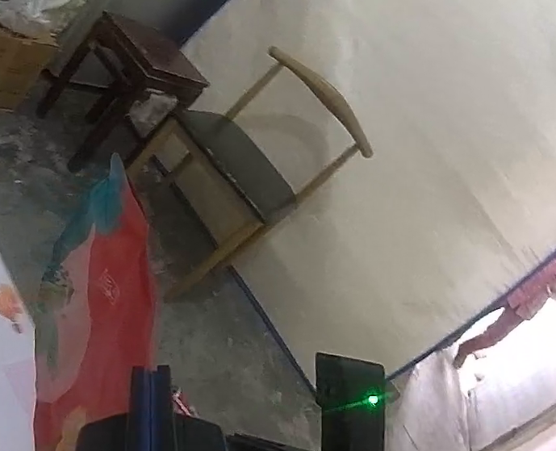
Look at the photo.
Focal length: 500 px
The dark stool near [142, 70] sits 1.32 m from the camera.
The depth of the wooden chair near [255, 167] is 1.46 m.
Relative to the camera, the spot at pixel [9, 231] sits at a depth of 1.11 m.
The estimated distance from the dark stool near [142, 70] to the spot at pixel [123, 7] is 0.52 m.
